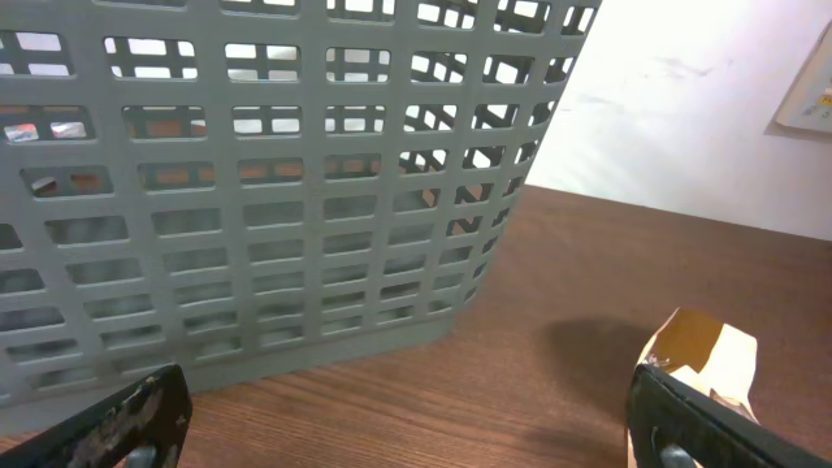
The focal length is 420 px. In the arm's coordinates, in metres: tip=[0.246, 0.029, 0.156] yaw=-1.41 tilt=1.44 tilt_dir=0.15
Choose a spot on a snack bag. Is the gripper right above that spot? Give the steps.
Snack bag: at (703, 358)
Going straight down, the gripper lands: below the image
Offset right in the image ≈ 0.229 m
Offset up in the image ≈ 0.151 m
Image right, in the arm's axes = (cos(yaw), sin(yaw)) = (cos(-1.41), sin(-1.41)) = (0.160, -0.987)
Image up, in the arm's axes = (-sin(yaw), cos(yaw)) = (0.987, 0.160)
Move = offset right · image right + offset up · image up = 0.229 · (0.160, -0.987) + 0.151 · (0.987, 0.160) = (0.186, -0.202) m
New position = tip + move = (0.246, 0.029) + (0.186, -0.202) = (0.432, -0.173) m
Distance to move = √(0.186² + (-0.202)²) = 0.275 m
Lined up (within 0.02 m)? 0.275 ≥ 0.02, so no
